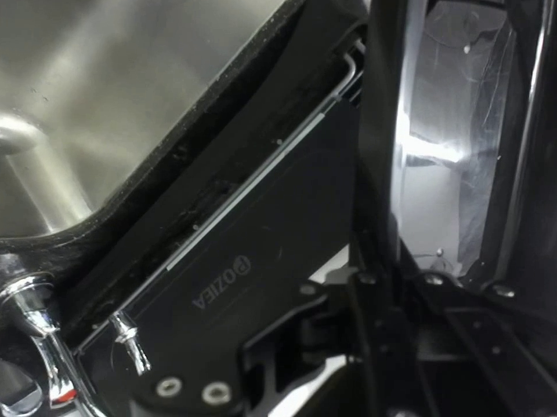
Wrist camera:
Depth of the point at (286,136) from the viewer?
It's 323 mm away.
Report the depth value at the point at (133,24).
Around 375 mm.
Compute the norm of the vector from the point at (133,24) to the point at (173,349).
Somewhere around 281 mm.
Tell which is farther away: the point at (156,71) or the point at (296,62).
The farther one is the point at (156,71).
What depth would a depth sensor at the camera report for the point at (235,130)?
I'd estimate 337 mm.
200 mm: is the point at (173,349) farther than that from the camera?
yes
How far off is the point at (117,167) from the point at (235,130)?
~131 mm
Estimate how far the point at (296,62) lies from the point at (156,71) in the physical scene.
Best guess: 131 mm.
